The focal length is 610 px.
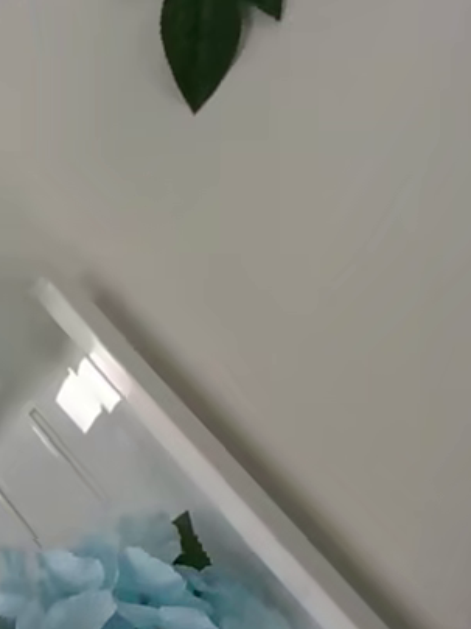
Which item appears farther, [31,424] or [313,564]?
[31,424]

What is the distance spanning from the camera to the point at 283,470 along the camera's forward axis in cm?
31.4

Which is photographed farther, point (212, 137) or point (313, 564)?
point (212, 137)

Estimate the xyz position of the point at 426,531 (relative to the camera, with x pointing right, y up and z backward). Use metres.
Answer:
(0.092, -0.105, -0.294)

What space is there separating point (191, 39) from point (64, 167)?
4.04 inches

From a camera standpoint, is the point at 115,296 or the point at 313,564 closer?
the point at 313,564

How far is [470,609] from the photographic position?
287 mm

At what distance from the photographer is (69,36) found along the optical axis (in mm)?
366

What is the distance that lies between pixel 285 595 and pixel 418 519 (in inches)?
3.00

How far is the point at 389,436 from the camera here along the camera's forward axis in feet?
0.99

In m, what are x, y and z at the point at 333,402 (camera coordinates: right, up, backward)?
(0.049, -0.045, -0.310)

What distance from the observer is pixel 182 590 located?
0.809 ft

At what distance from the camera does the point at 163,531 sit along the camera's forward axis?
31.5 centimetres

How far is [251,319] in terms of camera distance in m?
0.32

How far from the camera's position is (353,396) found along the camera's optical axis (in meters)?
0.31

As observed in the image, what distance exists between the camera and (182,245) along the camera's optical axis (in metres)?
0.34

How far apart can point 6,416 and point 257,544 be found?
17.1 cm

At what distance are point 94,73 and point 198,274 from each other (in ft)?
0.45

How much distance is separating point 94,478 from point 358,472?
0.474 feet

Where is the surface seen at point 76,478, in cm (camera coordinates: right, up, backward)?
(-9.0, -9.3, -33.8)

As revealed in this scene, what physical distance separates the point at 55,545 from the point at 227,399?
5.22 inches
